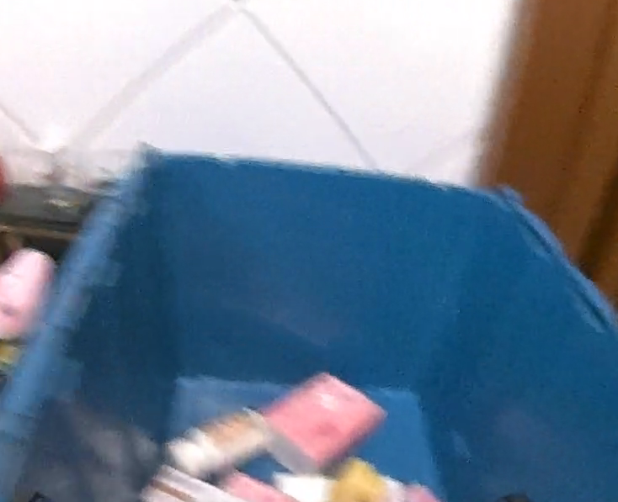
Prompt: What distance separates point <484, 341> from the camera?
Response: About 533 millimeters.

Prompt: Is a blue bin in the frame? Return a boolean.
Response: True

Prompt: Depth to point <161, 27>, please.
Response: Point <161, 27> sits about 760 millimeters away.

